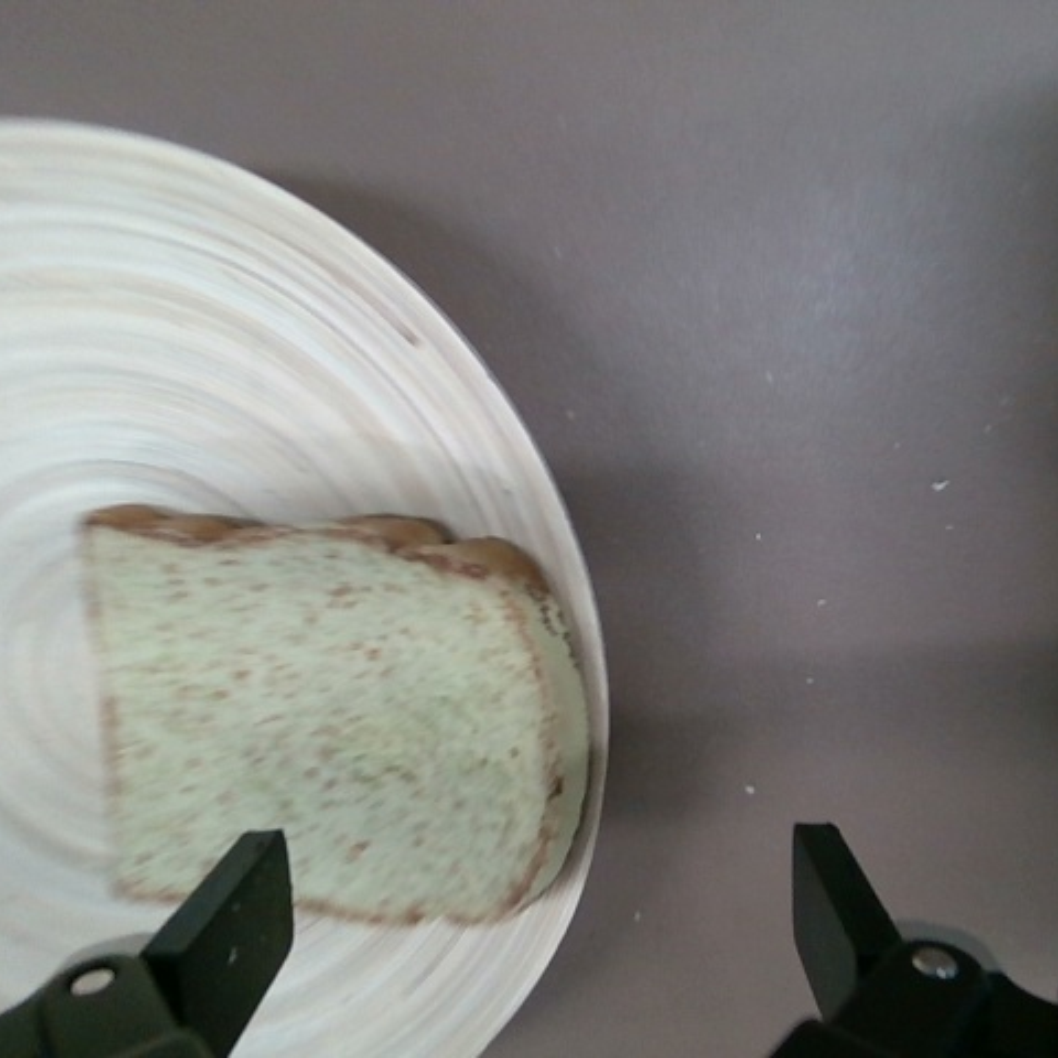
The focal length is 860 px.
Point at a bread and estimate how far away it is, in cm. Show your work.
Location: (360, 684)
Edge pixels: (323, 908), (340, 521)
Span in the image = sqrt((340 - 323)**2 + (908 - 521)**2) = 387 px
Actual span ~ 10.9 cm
Depth = focal length * actual span / span in the image = 860 * 10.9 / 387 = 24.2 cm
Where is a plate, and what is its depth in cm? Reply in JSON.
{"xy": [131, 325], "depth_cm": 23.2}
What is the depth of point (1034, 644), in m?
0.254
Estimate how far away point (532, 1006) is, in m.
0.281
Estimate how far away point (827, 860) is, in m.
0.132
